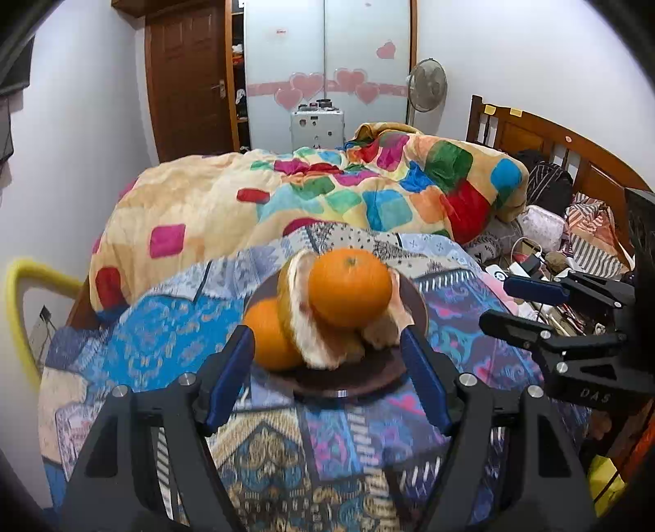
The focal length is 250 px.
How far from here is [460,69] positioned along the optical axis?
1178 millimetres

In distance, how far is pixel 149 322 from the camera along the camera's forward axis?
0.261 m

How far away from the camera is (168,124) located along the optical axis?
5.971 ft

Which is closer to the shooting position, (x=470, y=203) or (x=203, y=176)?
(x=470, y=203)

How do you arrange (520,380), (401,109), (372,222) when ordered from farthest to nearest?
(401,109) → (372,222) → (520,380)

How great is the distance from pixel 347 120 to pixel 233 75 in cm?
98.5

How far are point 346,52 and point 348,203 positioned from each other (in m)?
1.760

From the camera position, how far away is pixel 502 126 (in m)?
1.052

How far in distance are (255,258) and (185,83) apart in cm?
242.2

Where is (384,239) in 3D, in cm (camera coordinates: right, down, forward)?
(11.3, -4.9, 49.8)

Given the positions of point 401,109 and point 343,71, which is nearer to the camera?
point 343,71

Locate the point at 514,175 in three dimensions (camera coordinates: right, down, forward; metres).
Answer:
(0.475, -0.225, 0.484)

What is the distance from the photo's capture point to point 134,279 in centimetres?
45.1

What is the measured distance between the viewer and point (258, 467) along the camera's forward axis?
146 mm

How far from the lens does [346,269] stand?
0.172m

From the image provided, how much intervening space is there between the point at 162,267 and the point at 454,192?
732 mm

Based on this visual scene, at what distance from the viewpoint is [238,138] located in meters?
1.680

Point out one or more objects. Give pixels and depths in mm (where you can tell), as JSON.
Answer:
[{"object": "wooden headboard", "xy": [565, 143]}, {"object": "brown plate", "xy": [369, 381], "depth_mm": 196}, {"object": "bunched colourful quilt", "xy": [369, 192], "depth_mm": 588}, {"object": "orange", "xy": [350, 285], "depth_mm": 166}]
